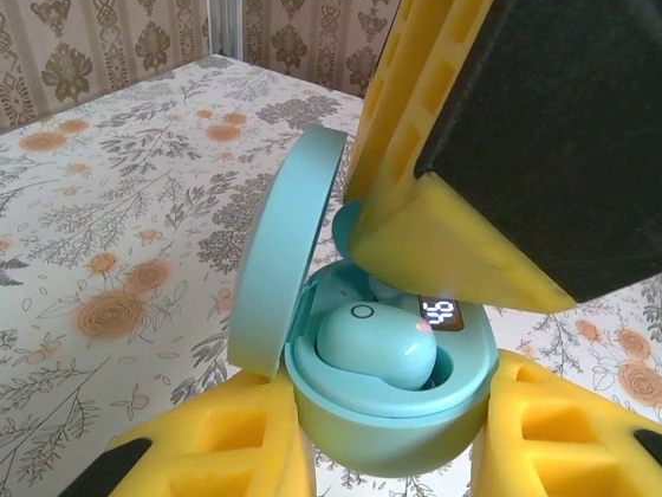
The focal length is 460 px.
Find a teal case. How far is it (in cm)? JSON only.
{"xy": [390, 444], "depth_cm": 7.0}
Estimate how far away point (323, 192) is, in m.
0.066
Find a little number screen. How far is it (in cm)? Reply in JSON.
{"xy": [440, 310], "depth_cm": 9.4}
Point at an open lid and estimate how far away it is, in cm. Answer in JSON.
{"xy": [285, 250], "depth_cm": 6.1}
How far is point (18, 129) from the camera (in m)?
0.490
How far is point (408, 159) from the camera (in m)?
0.073
